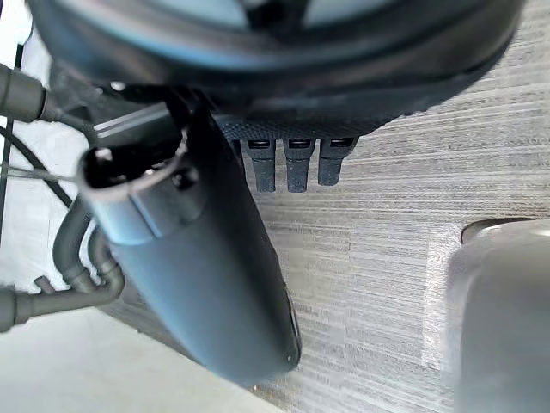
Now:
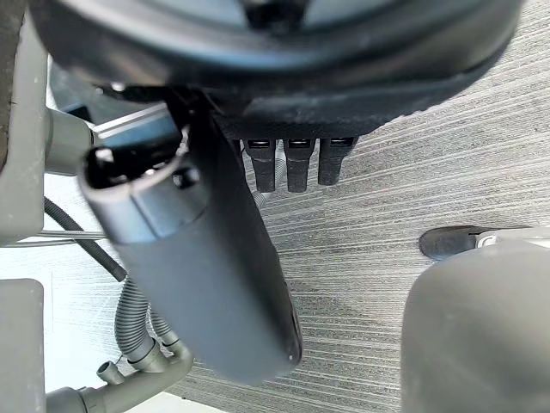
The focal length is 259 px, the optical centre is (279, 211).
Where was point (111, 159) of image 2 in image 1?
on the gripper
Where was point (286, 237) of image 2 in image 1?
hidden
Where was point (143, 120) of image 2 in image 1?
moved
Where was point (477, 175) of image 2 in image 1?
[392, 184]
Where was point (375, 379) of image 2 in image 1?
hidden
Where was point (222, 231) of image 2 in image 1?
on the gripper
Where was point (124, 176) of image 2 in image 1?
on the gripper
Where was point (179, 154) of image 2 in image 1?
on the gripper
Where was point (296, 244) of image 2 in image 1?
hidden
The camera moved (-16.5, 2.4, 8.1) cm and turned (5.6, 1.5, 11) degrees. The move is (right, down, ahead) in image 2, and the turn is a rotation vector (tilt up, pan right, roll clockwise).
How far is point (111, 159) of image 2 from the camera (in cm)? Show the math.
In image 1: it moves with the camera, so can't triangulate
Depth ≈ 5.4 cm
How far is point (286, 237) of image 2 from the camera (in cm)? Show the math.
In image 1: hidden, so can't triangulate
Depth ≈ 73.9 cm
